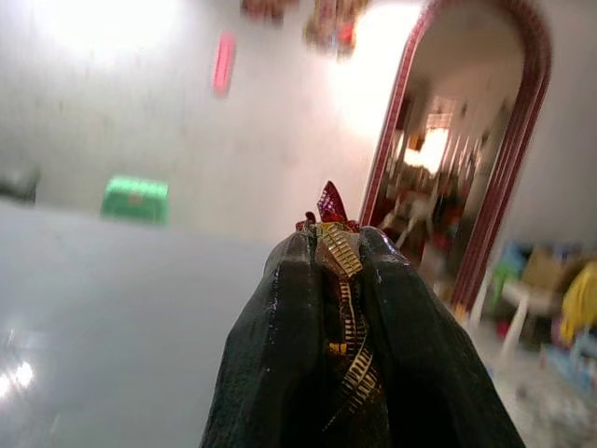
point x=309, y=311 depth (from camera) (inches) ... 2.4
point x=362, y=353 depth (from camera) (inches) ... 2.5
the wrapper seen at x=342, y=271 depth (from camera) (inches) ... 3.0
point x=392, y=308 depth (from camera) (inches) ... 2.5
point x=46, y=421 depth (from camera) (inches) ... 10.7
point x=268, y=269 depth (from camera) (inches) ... 3.0
